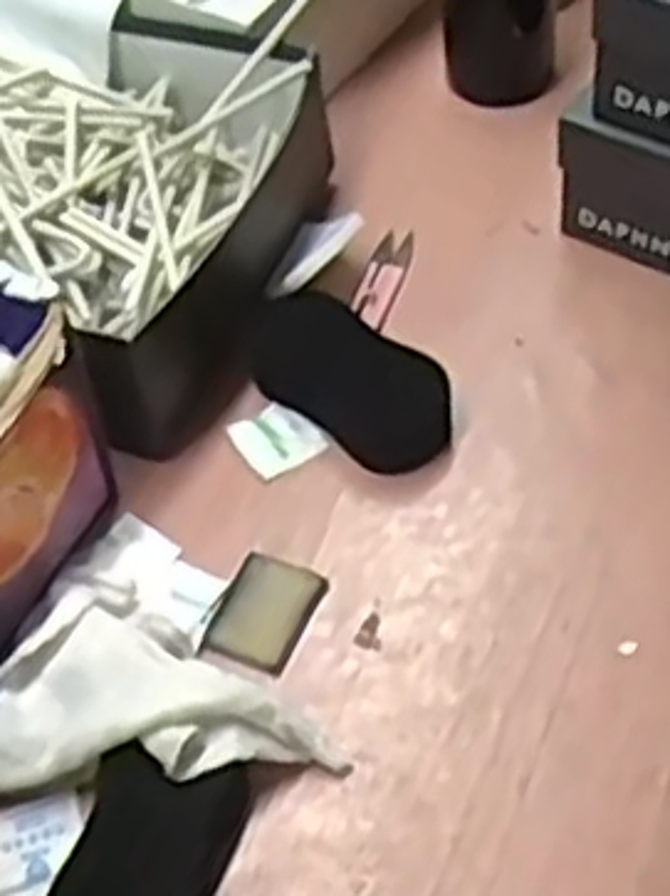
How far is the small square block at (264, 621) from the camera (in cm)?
73.7
